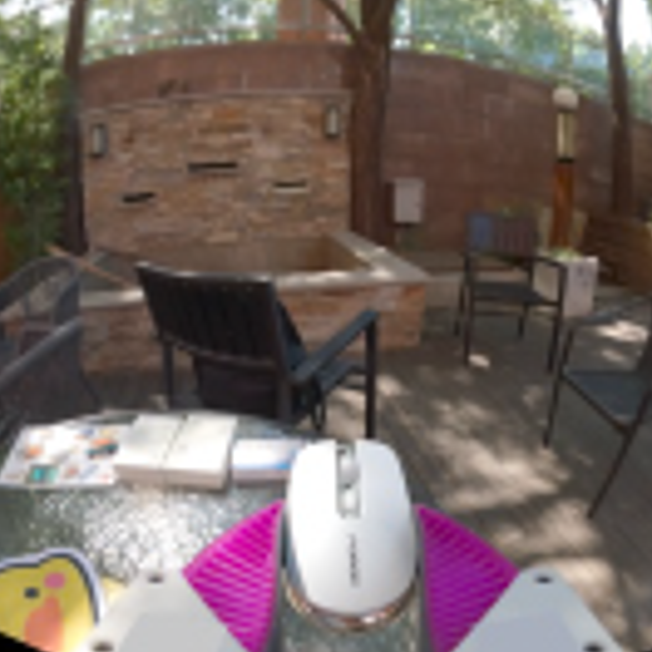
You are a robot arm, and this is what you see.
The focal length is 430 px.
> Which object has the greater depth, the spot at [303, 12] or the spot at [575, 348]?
spot at [303, 12]
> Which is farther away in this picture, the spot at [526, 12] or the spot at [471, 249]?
spot at [526, 12]
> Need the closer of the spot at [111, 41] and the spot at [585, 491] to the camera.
spot at [585, 491]
